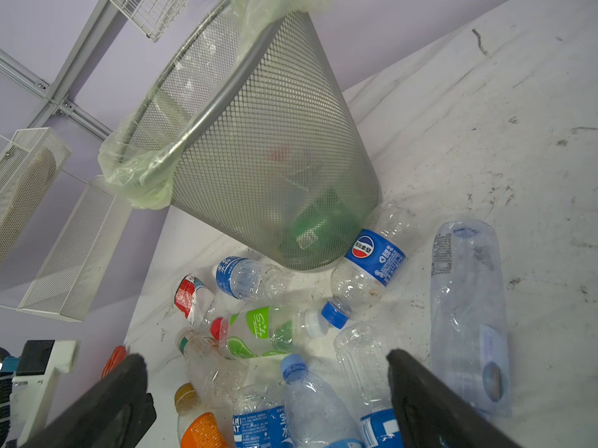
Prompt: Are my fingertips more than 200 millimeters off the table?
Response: Yep.

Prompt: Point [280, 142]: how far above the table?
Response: Its height is 218 millimeters.

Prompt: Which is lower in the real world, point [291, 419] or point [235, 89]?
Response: It's point [291, 419].

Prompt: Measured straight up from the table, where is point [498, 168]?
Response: Its height is 0 millimeters.

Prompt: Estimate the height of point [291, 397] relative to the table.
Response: Its height is 19 millimeters.

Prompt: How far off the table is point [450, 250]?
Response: Its height is 51 millimeters.

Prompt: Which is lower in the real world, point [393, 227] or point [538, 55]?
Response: It's point [538, 55].

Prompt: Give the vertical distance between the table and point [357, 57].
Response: It's 39 millimeters up.

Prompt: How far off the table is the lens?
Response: The camera is at 336 millimeters.

